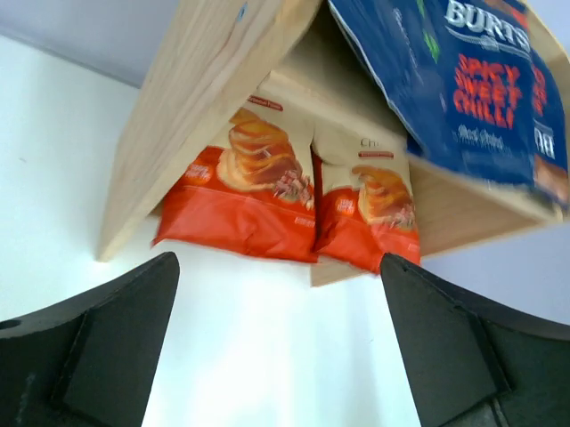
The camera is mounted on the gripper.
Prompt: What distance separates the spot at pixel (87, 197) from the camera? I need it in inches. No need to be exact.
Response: 20 inches.

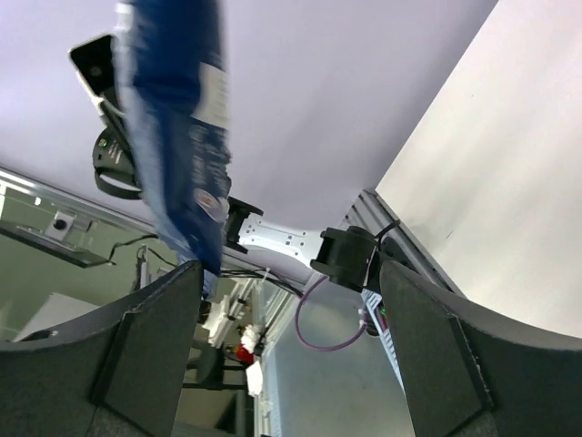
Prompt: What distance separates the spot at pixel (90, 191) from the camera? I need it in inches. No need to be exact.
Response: 30 inches.

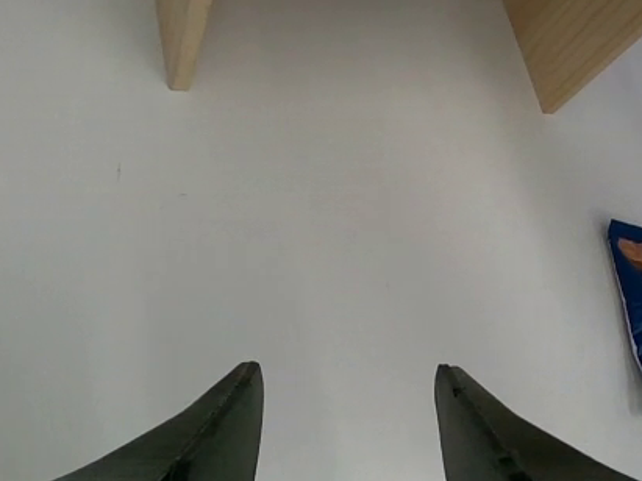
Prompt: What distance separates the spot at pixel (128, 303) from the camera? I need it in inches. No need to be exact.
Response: 16 inches.

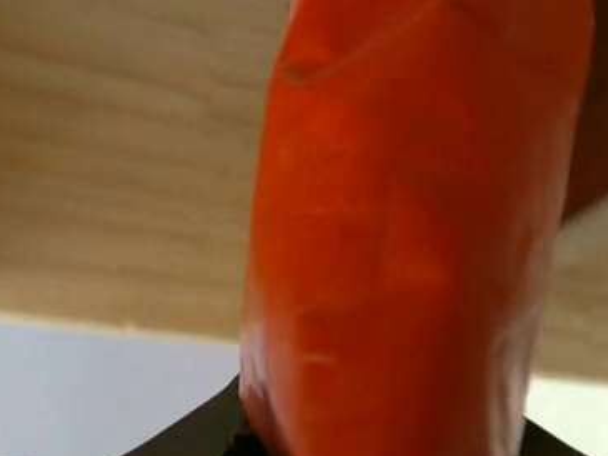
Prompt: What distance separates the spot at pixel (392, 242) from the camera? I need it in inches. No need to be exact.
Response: 3 inches.

